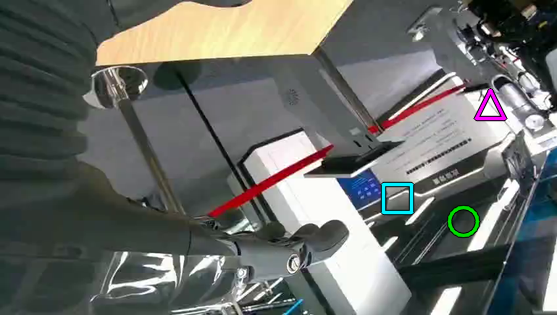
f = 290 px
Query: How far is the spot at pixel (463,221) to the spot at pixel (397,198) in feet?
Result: 7.4ft or so.
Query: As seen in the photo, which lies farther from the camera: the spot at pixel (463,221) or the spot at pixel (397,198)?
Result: Farther: the spot at pixel (397,198)
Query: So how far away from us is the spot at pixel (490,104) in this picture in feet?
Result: Close to 20.0ft.
